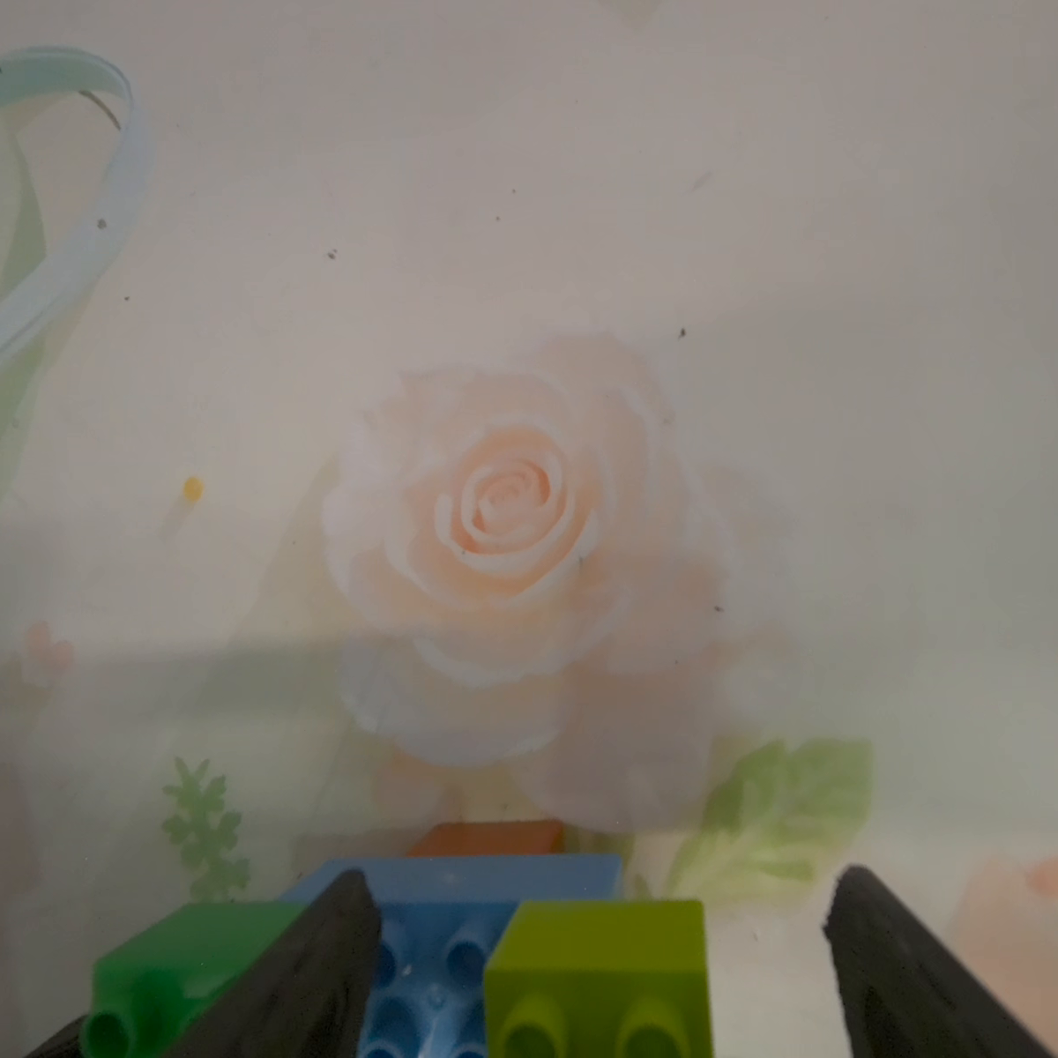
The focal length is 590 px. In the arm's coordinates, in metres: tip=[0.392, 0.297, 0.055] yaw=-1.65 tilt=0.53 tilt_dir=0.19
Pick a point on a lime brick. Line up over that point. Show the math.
Lime brick: pixel (595, 971)
Going straight down, the gripper lands at: (605, 891)
Error right in the image ≈ 0.001 m
Error up in the image ≈ -0.002 m
Image right, in the arm's axes = (cos(yaw), sin(yaw)) = (cos(-1.65), sin(-1.65)) = (-0.079, -0.997)
Image up, in the arm's axes = (-sin(yaw), cos(yaw)) = (0.997, -0.079)
Move = error right · image right + error up · image up = 0.001 · (-0.079, -0.997) + (-0.002) · (0.997, -0.079) = (-0.002, -0.001) m
New position = tip + move = (0.392, 0.297) + (-0.002, -0.001) = (0.390, 0.296) m
Distance to move = √((-0.002)² + (-0.001)²) = 0.002 m
Already lined up (within 0.02 m)? 0.002 < 0.02, so yes
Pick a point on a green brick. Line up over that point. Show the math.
Green brick: pixel (173, 964)
Going straight down, the gripper lands at: (605, 891)
Error right in the image ≈ -0.066 m
Error up in the image ≈ -0.010 m
Image right, in the arm's axes = (cos(yaw), sin(yaw)) = (cos(-1.65), sin(-1.65)) = (-0.079, -0.997)
Image up, in the arm's axes = (-sin(yaw), cos(yaw)) = (0.997, -0.079)
Move = error right · image right + error up · image up = -0.066 · (-0.079, -0.997) + (-0.010) · (0.997, -0.079) = (-0.005, 0.067) m
New position = tip + move = (0.392, 0.297) + (-0.005, 0.067) = (0.387, 0.364) m
Distance to move = √((-0.005)² + 0.067²) = 0.067 m
Already lined up (within 0.02 m)? 0.067 ≥ 0.02, so no
